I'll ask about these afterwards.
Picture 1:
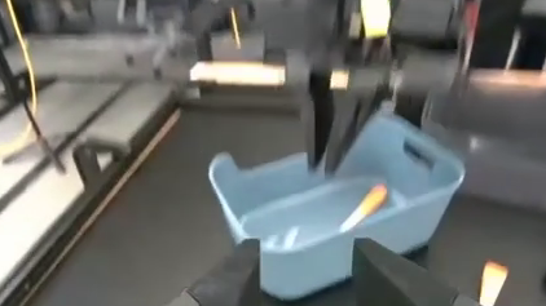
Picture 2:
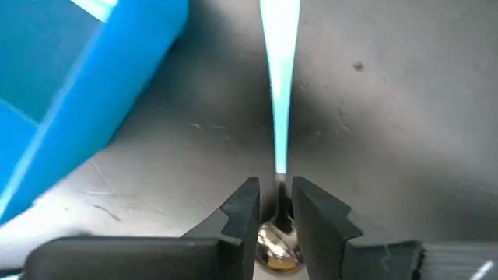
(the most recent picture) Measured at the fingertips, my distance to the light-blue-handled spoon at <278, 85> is 5.5 cm.
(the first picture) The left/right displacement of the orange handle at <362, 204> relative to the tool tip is 9.1 cm to the right.
